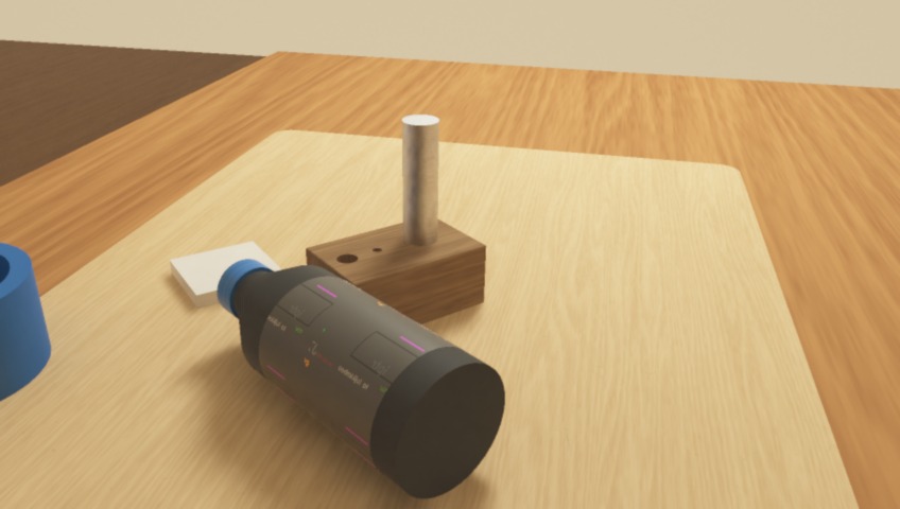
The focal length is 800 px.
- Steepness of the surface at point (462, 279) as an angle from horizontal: 90°
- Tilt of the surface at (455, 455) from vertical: 0°
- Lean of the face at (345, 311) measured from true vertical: 81°
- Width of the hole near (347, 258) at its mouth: 1 centimeter
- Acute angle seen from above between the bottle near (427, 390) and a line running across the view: 47°
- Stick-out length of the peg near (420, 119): 7 centimeters
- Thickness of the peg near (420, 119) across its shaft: 2 centimeters
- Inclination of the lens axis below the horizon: 26°
